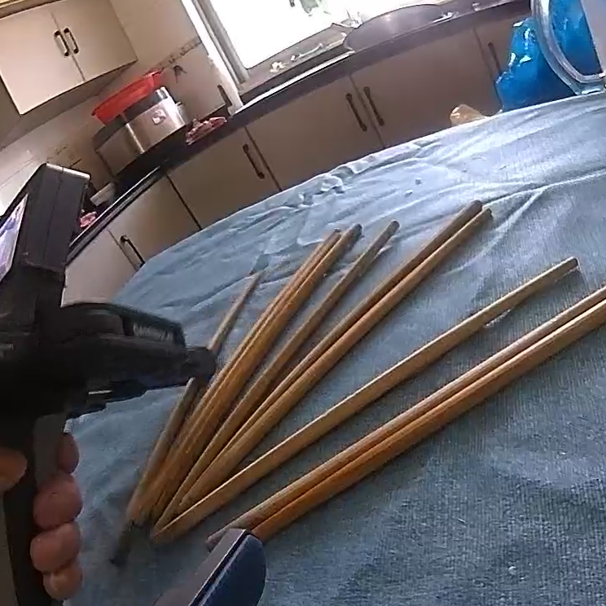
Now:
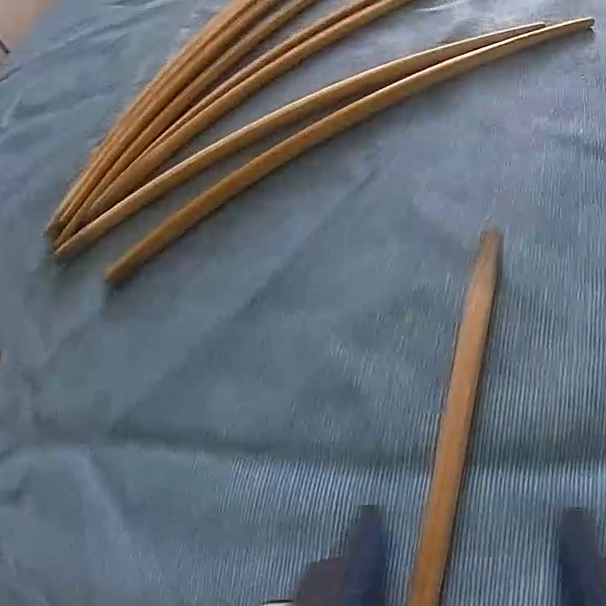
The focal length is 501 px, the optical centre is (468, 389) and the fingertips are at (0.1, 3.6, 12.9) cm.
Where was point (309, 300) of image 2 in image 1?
[409, 574]
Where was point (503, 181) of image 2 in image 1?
[568, 417]
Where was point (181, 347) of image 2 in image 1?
out of view
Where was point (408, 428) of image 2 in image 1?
out of view
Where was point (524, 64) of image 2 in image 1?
[556, 300]
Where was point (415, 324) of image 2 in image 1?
[519, 574]
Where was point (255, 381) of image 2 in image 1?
out of view
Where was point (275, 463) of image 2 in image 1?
out of view
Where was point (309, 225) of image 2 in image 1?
[394, 505]
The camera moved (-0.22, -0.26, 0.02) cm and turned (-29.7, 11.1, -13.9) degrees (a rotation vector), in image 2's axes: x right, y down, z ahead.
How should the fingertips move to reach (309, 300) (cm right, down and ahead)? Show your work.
Match in image 1: (409, 574)
Lens distortion: too large to triangulate
Depth by eye ≈ 14.8 cm
Right of the camera ≈ -5.0 cm
Down from the camera ≈ -2.7 cm
Offset = (right, down, depth) − fingertips = (-5.0, -2.7, 14.8) − (0.1, 3.6, 12.9) = (-5.1, -6.3, 1.9) cm
Would the fingertips close on that exact spot? no
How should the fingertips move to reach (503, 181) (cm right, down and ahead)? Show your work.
Match in image 1: (568, 417)
Lens distortion: too large to triangulate
Depth by eye ≈ 15.9 cm
Right of the camera ≈ 1.2 cm
Down from the camera ≈ -7.1 cm
Offset = (right, down, depth) − fingertips = (1.2, -7.1, 15.9) − (0.1, 3.6, 12.9) = (1.1, -10.7, 3.0) cm
Would the fingertips close on that exact spot? no
